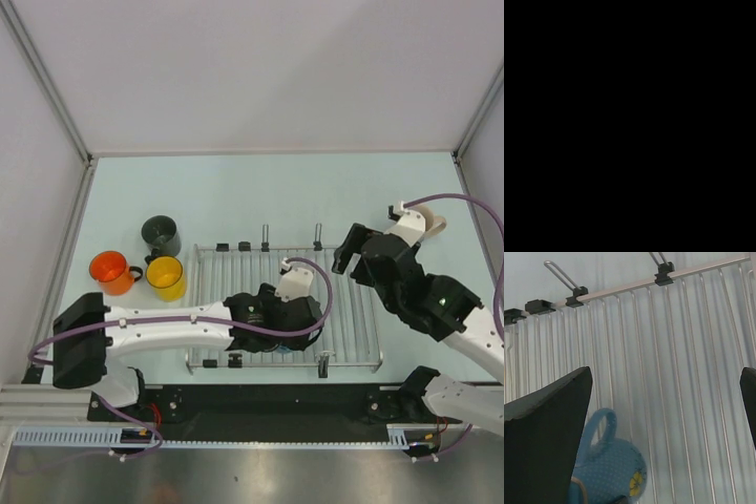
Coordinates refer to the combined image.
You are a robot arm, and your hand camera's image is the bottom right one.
- Is the gap between the fingertips and the blue mug at (604, 473) smaller than 8 cm? Return a boolean.
- false
